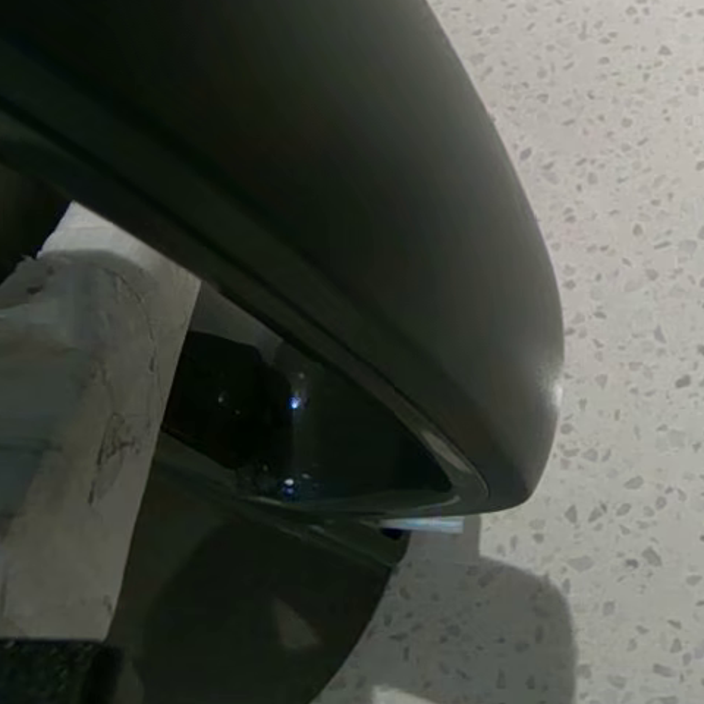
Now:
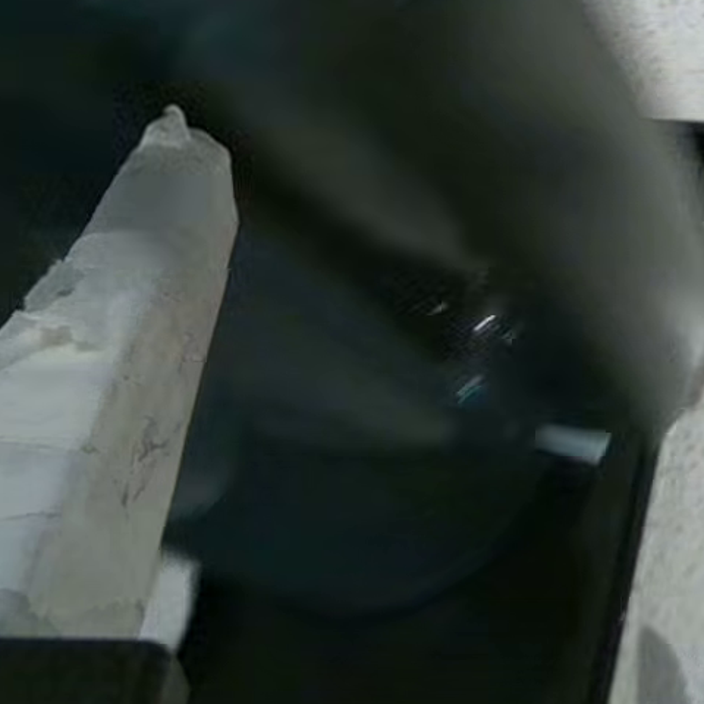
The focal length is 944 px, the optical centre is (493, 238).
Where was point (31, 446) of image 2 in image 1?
on the gripper
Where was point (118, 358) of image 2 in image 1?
on the gripper
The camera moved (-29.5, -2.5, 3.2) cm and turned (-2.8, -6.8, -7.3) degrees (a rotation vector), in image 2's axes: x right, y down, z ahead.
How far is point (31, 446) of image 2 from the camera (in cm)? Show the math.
Same point in image 1: it moves with the camera, so can't triangulate
Depth ≈ 7.5 cm
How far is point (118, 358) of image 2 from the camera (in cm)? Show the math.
Same point in image 1: it moves with the camera, so can't triangulate
Depth ≈ 8.3 cm
